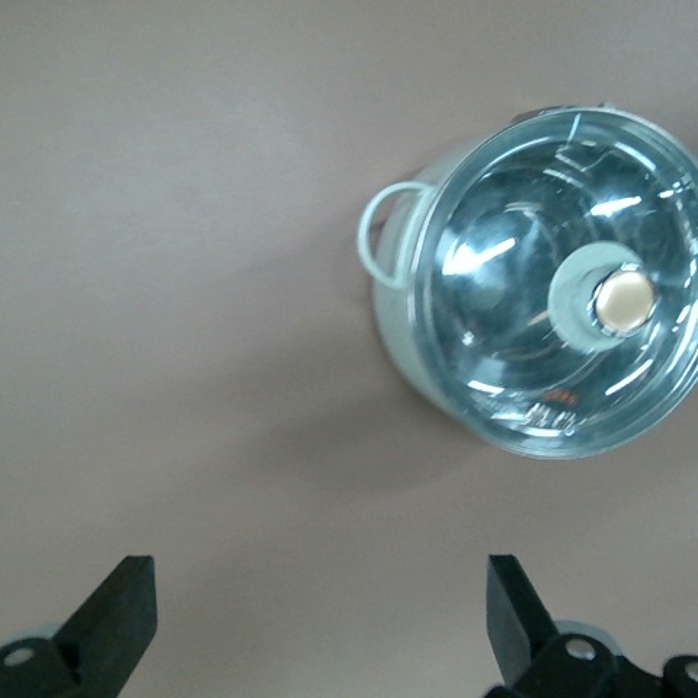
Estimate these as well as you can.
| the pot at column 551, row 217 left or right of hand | Right. |
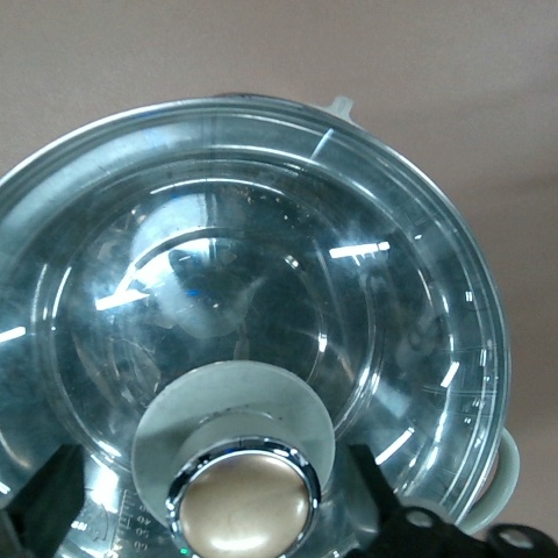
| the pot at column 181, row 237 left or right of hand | Left. |
